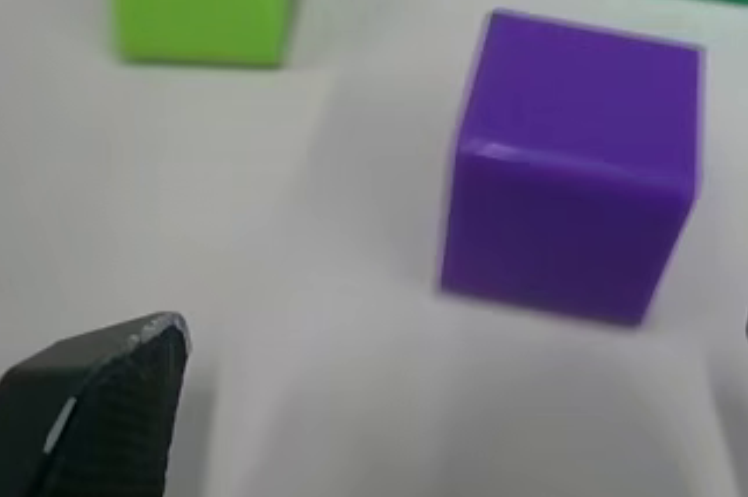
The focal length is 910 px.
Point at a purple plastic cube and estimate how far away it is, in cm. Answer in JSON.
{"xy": [577, 161], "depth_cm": 10.8}
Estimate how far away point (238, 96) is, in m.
0.155
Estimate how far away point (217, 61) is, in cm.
15.9
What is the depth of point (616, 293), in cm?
12.1
